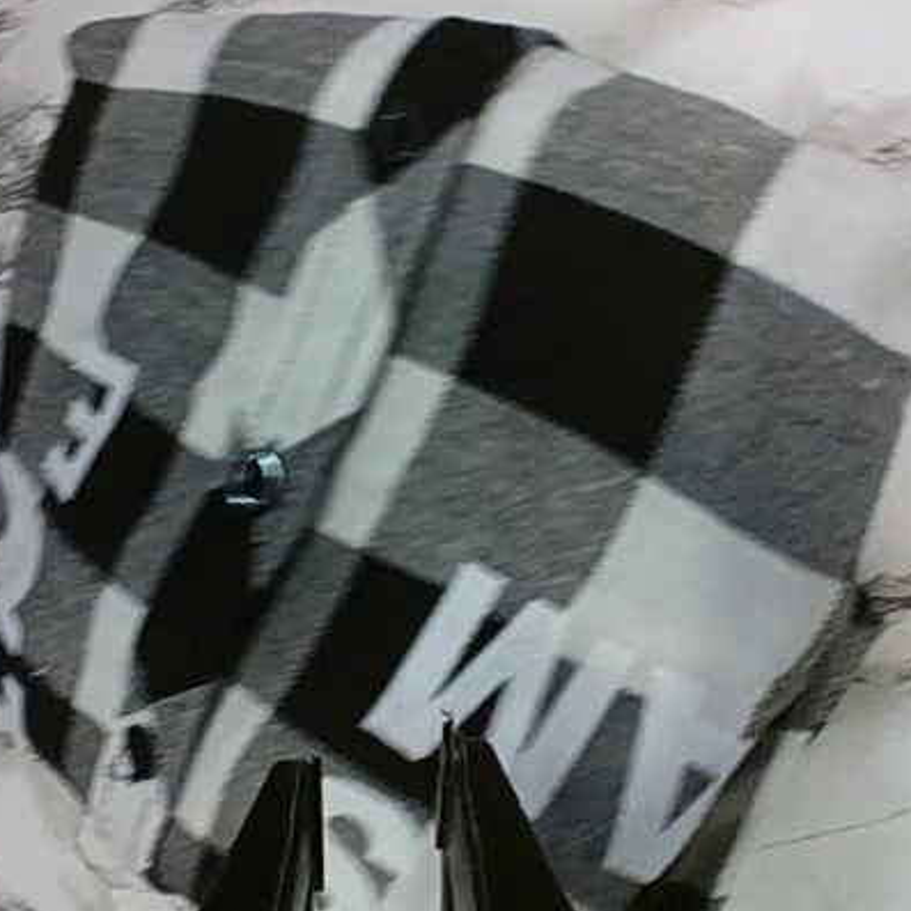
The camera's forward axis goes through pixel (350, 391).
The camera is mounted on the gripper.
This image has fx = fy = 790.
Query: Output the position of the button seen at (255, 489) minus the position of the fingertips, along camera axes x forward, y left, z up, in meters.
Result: (0.057, 0.019, 0.033)
